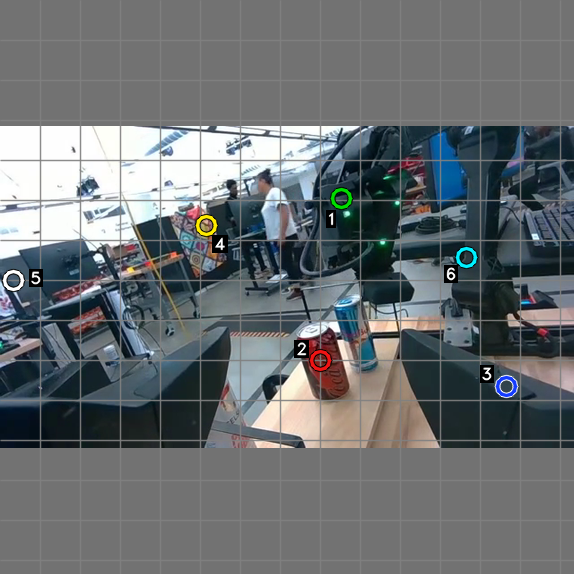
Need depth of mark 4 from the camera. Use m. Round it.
5.56 meters.
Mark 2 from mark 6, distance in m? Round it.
0.32 meters.
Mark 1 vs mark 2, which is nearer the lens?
Mark 1.
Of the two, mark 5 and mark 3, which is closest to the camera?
Mark 3.
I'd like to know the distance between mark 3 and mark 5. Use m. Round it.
3.60 meters.
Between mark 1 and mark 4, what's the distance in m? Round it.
5.56 meters.
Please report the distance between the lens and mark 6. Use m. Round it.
0.52 meters.
